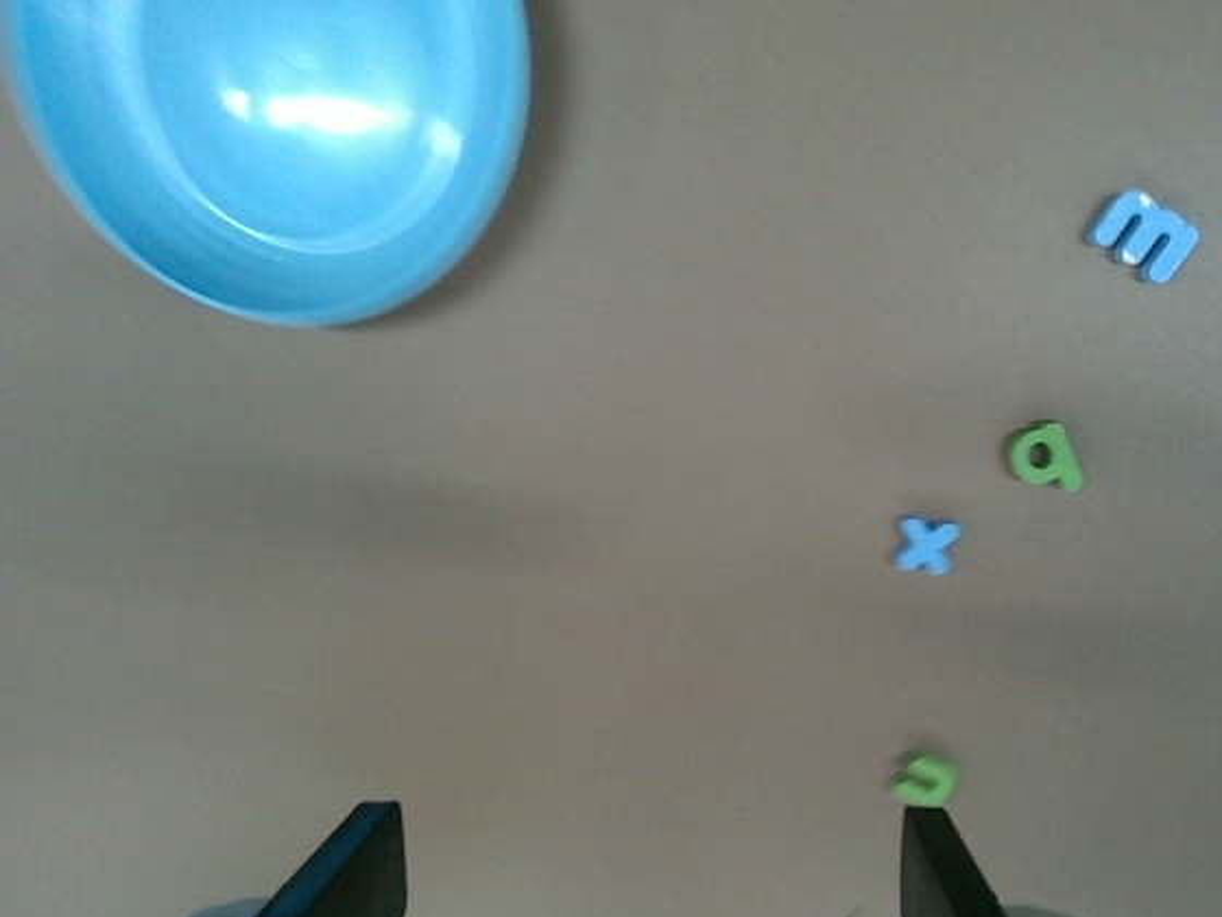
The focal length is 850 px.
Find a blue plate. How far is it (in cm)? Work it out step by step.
Position in the image: (297, 162)
Edges: (49, 162), (513, 162)
Apparent size = 513 - 49 = 464 px
Actual size ≈ 18.3 cm
Depth = focal length · actual size / apparent size = 850 · 18.3 / 464 = 33.5 cm
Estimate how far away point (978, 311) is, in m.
0.35
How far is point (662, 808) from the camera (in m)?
0.43
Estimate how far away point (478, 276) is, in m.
0.36
